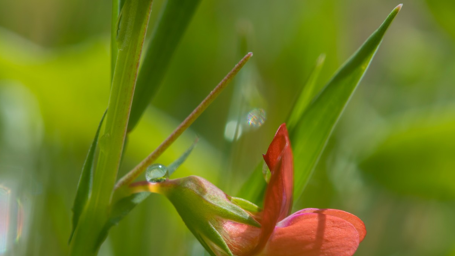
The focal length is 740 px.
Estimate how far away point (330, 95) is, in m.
0.05
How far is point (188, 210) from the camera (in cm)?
4.8
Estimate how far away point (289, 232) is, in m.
0.05
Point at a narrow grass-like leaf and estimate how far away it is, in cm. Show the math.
Pixel: (330, 107)
Endpoints: (295, 197), (399, 5)
Apparent size = √((399 - 295)² + (197 - 5)²) = 218 px
Real size ≈ 1.6 cm
Distance from the camera = focal length × real size / apparent size = 740 × 1.6 / 218 = 5.4 cm
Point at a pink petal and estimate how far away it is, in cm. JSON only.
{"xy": [277, 183], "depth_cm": 4.5}
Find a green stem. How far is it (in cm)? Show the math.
Pixel: (183, 124)
Endpoints: (119, 187), (251, 53)
Apparent size = √((251 - 119)² + (187 - 53)²) = 188 px
Real size ≈ 1.2 cm
Distance from the camera = focal length × real size / apparent size = 740 × 1.2 / 188 = 4.7 cm
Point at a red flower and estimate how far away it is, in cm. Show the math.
Pixel: (265, 227)
Endpoints: (132, 184), (356, 247)
Apparent size = √((356 - 132)² + (247 - 184)²) = 233 px
Real size ≈ 1.5 cm
Distance from the camera = focal length × real size / apparent size = 740 × 1.5 / 233 = 4.8 cm
